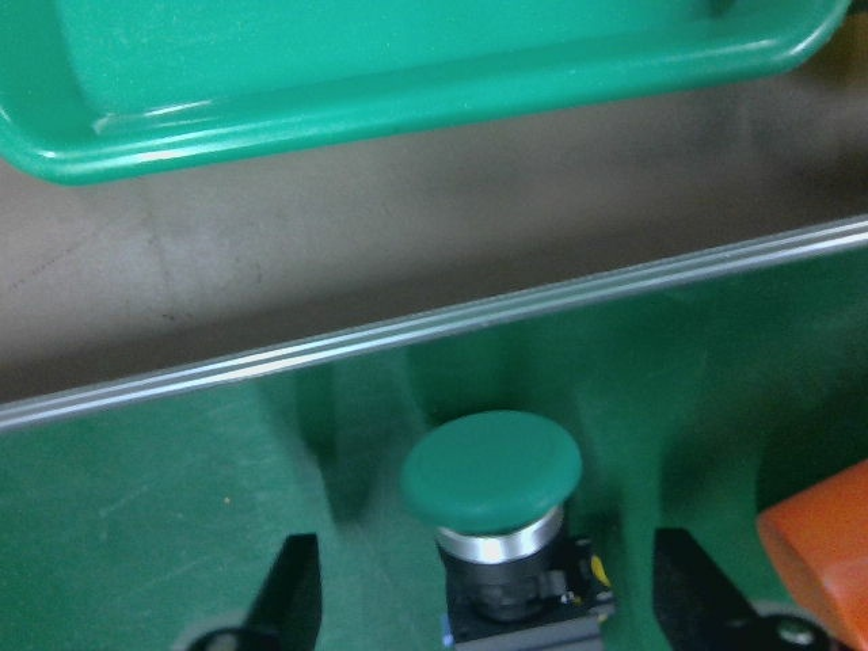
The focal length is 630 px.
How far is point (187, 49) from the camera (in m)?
0.20
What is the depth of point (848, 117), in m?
0.21
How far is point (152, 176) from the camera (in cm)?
20.5
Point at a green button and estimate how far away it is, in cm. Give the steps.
Pixel: (490, 471)
Edge pixels: (404, 494), (577, 451)
Apparent span = sqrt((577 - 404)**2 + (494 - 451)**2) = 178 px
Physical span ~ 4.1 cm
Distance from the camera = focal length * physical span / apparent span = 630 * 4.1 / 178 = 14.5 cm
